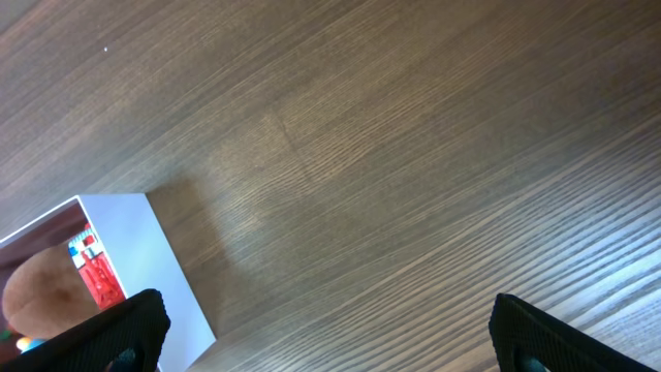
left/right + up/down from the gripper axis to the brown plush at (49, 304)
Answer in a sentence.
It's 27.0 cm to the left and 16.7 cm down in the gripper's frame.

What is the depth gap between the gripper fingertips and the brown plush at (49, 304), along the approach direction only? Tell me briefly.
17.0 cm more.

